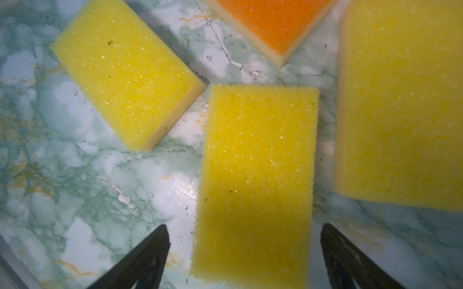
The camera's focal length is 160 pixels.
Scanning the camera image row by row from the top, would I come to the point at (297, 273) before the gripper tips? No.
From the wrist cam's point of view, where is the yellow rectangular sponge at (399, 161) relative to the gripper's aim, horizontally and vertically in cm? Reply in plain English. 8.9 centimeters to the right and 3.8 centimeters up to line up with the yellow rectangular sponge at (399, 161).
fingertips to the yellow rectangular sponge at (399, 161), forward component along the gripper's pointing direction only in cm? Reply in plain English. 1.4 centimeters ahead.
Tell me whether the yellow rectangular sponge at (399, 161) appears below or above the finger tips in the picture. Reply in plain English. The yellow rectangular sponge at (399, 161) appears above the finger tips in the picture.
